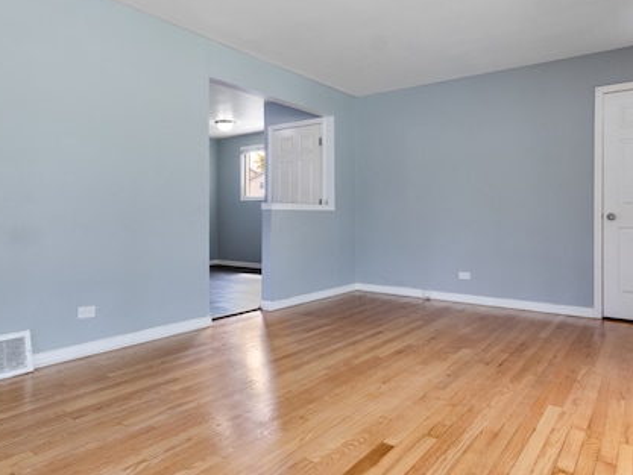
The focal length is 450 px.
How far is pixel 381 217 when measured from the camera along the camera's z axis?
19.6ft

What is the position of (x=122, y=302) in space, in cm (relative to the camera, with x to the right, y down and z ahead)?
(-148, 49, 332)

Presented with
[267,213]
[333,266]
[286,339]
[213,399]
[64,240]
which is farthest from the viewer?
[333,266]

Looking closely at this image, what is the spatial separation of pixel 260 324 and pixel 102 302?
4.92ft

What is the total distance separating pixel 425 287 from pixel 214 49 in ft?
12.0

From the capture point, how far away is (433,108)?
18.3ft

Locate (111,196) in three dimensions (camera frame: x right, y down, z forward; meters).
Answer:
(-1.53, -0.31, 3.22)

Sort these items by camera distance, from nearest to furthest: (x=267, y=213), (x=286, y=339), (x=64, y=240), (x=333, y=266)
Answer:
(x=64, y=240) → (x=286, y=339) → (x=267, y=213) → (x=333, y=266)

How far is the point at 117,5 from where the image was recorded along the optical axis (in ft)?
10.5

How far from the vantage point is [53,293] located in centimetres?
290

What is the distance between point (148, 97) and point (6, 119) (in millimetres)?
1096

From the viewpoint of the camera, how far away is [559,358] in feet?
11.3

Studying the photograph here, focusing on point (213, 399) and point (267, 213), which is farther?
point (267, 213)

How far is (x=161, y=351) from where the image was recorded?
3.29 meters

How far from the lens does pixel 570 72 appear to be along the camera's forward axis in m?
4.80

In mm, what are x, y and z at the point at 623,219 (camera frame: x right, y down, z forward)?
(2894, -187, 4649)

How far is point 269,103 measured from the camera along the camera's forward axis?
5910 millimetres

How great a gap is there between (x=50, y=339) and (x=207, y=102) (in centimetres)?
233

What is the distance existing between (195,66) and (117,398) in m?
2.77

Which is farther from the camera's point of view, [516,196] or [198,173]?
[516,196]

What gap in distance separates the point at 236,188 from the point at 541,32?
633 cm

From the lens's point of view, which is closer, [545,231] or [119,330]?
[119,330]

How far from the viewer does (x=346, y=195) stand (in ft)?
19.8
